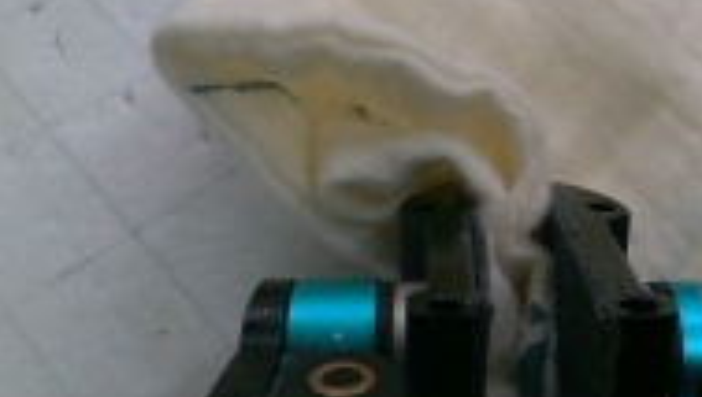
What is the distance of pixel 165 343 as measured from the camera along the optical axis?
10.9 centimetres

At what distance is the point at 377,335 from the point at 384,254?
19mm

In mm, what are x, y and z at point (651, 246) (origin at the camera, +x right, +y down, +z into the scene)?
(39, 6, 101)

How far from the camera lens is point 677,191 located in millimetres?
102

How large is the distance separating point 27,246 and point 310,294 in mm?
51

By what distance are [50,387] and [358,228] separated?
44 millimetres

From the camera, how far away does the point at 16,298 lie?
0.364 ft

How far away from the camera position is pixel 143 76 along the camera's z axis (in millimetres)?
134

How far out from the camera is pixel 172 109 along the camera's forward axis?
0.13 meters

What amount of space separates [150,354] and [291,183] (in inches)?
1.22

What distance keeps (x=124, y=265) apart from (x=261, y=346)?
0.04 metres

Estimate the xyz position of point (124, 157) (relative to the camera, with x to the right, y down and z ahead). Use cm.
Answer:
(-3.4, -0.6, 12.5)

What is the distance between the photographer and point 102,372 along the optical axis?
0.11m

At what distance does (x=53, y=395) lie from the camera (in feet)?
0.34

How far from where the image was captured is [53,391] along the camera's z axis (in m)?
0.10

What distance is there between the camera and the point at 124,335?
0.11 meters

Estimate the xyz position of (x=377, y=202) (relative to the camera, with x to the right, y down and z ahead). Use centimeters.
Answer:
(0.3, 0.0, 9.6)
